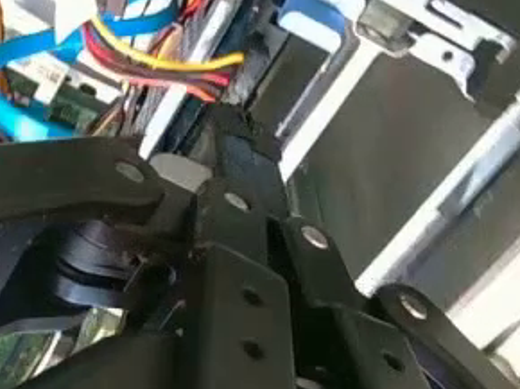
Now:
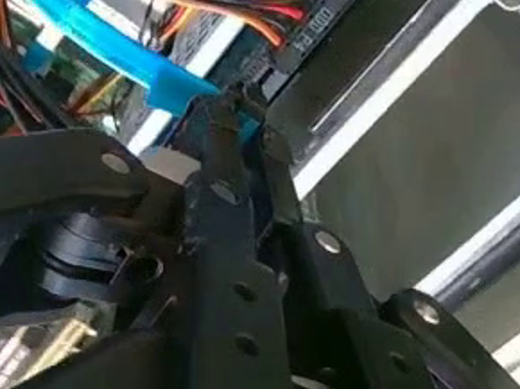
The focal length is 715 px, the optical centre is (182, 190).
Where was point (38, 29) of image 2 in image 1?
[36, 85]
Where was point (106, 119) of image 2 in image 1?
hidden
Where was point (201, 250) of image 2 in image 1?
on the gripper
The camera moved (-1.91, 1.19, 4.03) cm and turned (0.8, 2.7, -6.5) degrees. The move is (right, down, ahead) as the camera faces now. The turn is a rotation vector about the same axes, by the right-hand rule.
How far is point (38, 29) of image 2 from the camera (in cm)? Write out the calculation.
Same point in image 1: (36, 85)
Lens distortion: small
Without the rotation = (36, 85) rotated by (-0.8, -2.7, 6.5) degrees = (13, 76)
Parallax in y = 76 - 29 = 47 px
Pixels from centre = 76 - 190 = -114 px
Depth = (focal length · move down - pixels from centre · move ahead) / parallax = (715 · 1.19 - (-114) · 4.03) / 47 = (850.85 - (-459.42)) / 47 = 1310.27 / 47 = 27.9 cm
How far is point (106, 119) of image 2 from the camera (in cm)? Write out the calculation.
Same point in image 1: hidden, so can't triangulate
Depth by eye ≈ 27.4 cm
